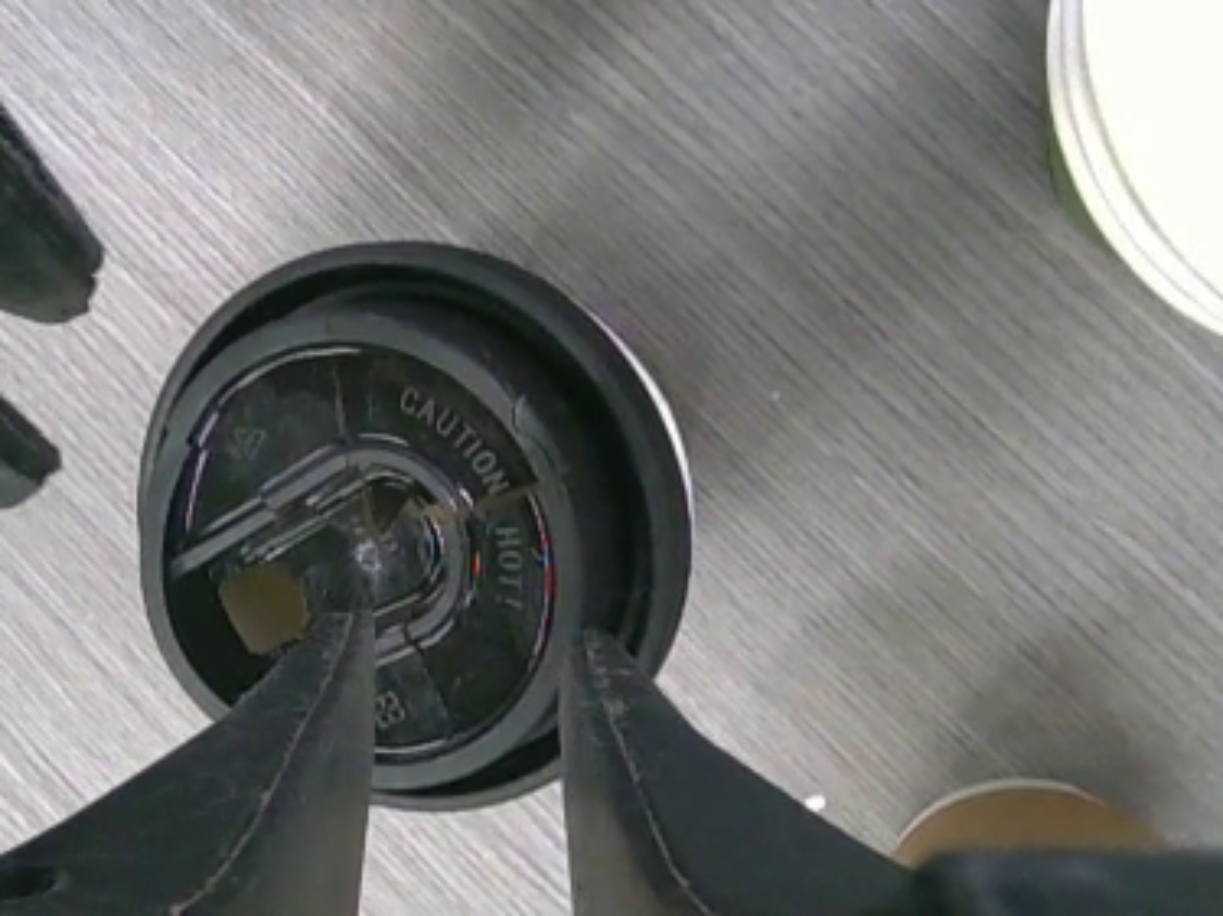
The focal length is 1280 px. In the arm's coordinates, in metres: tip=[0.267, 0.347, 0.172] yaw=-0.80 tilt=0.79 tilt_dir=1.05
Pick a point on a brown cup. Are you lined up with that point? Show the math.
Brown cup: pixel (1019, 813)
Where the gripper would land, going straight down: (522, 615)
Offset right in the picture ≈ 0.080 m
Offset up in the picture ≈ -0.057 m
Picture right, in the arm's axes = (cos(yaw), sin(yaw)) = (cos(-0.80), sin(-0.80)) = (0.697, -0.717)
Picture up, in the arm's axes = (-sin(yaw), cos(yaw)) = (0.717, 0.697)
Move = offset right × picture right + offset up × picture up = 0.080 × (0.697, -0.717) + (-0.057) × (0.717, 0.697) = (0.015, -0.097) m
New position = tip + move = (0.267, 0.347) + (0.015, -0.097) = (0.282, 0.250) m
Length of the move = √(0.015² + (-0.097)²) = 0.098 m
Lined up (within 0.02 m)? 0.098 ≥ 0.02, so no
